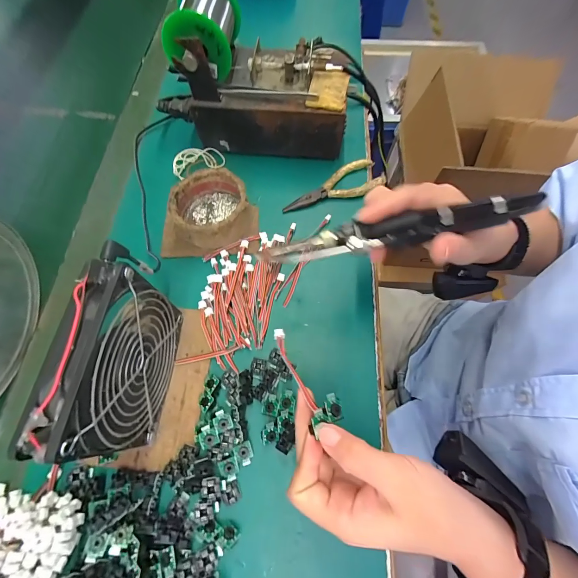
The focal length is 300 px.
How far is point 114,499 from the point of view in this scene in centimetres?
24.9

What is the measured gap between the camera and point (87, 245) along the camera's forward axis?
1.173 feet

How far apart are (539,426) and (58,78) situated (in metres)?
1.287

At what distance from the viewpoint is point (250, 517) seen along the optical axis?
0.249 m

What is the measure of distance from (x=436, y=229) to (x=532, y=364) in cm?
14.4

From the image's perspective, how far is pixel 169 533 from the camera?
0.752 feet

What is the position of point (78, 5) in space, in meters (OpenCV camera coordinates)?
(-0.502, -0.676, 0.712)

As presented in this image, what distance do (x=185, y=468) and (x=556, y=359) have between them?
11.91 inches

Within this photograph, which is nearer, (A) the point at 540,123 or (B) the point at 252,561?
(B) the point at 252,561

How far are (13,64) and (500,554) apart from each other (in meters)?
1.325

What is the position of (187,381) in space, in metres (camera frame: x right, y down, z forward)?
(-0.096, 0.087, 0.289)

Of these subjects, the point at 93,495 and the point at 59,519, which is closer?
the point at 59,519

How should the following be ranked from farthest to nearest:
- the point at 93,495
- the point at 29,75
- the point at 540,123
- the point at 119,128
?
the point at 29,75
the point at 540,123
the point at 119,128
the point at 93,495

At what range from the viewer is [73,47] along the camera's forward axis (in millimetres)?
812

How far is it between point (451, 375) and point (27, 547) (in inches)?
16.89

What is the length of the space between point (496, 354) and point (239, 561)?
29.4 cm

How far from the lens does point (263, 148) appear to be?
38.1 centimetres

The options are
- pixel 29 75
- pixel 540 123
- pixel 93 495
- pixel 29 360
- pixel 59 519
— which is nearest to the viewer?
pixel 59 519

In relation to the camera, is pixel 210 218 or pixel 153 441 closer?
pixel 153 441

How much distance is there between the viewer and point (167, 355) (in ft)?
0.916

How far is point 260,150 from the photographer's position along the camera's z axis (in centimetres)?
38.4

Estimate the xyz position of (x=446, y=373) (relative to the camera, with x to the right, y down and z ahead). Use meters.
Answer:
(0.205, 0.109, 0.393)

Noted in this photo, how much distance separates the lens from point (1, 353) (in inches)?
11.12
